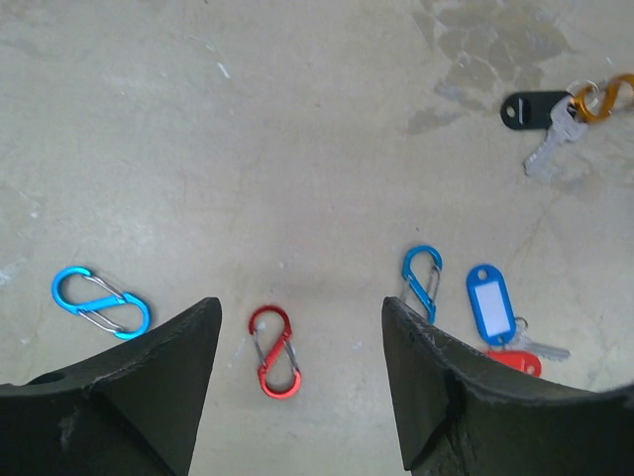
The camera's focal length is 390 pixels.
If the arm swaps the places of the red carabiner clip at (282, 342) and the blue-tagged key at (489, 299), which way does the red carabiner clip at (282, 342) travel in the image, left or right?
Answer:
right
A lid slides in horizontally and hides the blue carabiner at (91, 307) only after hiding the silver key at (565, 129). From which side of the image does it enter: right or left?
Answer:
right
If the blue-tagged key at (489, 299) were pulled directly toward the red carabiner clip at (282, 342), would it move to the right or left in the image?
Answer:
left
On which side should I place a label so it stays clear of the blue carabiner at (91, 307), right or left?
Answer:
right
